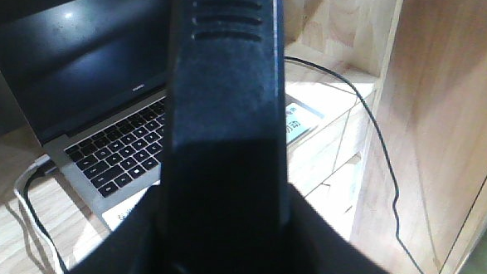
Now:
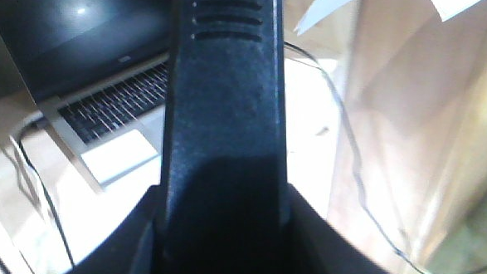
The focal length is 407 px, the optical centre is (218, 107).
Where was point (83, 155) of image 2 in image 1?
[102, 212]
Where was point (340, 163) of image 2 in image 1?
[365, 187]
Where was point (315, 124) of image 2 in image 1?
[347, 152]
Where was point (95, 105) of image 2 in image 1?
[110, 144]
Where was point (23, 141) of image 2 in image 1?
[29, 193]
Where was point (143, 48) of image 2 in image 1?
[157, 75]
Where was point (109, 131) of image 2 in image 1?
[128, 178]
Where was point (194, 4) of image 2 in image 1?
moved
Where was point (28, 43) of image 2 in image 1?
[30, 76]
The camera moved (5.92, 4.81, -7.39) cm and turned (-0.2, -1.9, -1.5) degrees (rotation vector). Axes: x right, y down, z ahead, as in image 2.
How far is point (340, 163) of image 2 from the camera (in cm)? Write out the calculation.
Same point in image 1: (365, 187)
Lens distortion: small
With the camera's turn undone = (365, 187) rotated by (0.2, 1.9, 1.5) degrees = (378, 191)
Shift in x = 378 - 340 = 38 px
Pixels from centre = 378 - 218 = 160 px
Depth = (focal length * move right - pixels from centre * move ahead) / shift = (407 * 5.92 - 160 * (-7.39)) / 38 = (2409.44 - (-1182.4)) / 38 = 3591.84 / 38 = 94.5 cm
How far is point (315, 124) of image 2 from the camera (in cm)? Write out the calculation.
Same point in image 1: (347, 152)
Lens distortion: small
With the camera's turn undone = (347, 152) rotated by (0.2, 1.9, 1.5) degrees = (361, 155)
Shift in x = 361 - 315 = 46 px
Pixels from centre = 361 - 218 = 143 px
Depth = (focal length * move right - pixels from centre * move ahead) / shift = (407 * 5.92 - 143 * (-7.39)) / 46 = (2409.44 - (-1056.77)) / 46 = 3466.21 / 46 = 75.4 cm
